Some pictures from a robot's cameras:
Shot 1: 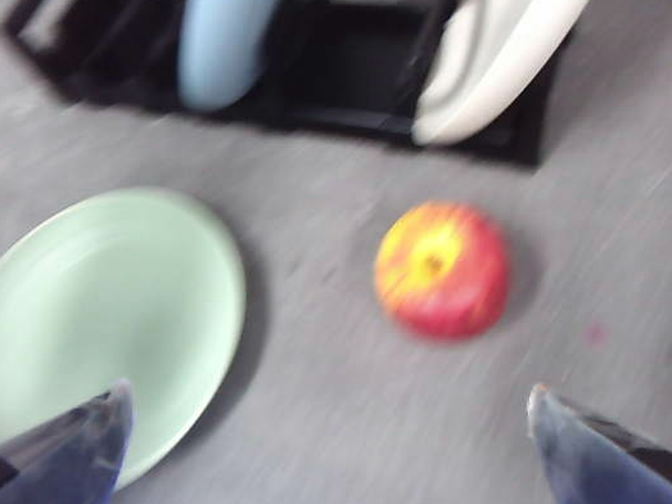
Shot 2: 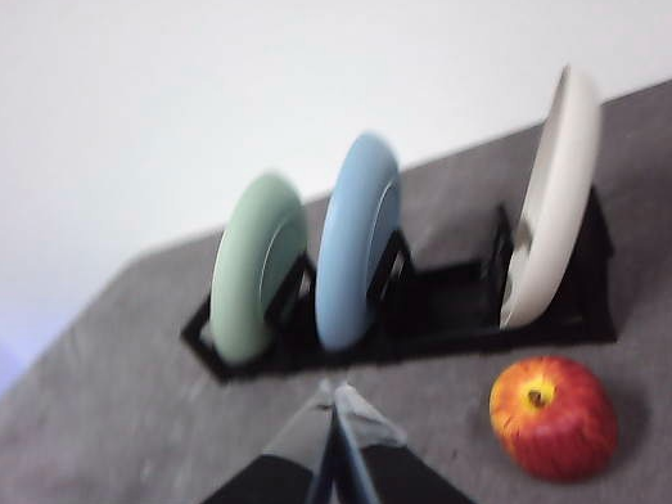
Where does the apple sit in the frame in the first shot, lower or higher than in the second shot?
higher

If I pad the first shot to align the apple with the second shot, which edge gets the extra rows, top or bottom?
top

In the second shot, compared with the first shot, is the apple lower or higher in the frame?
lower

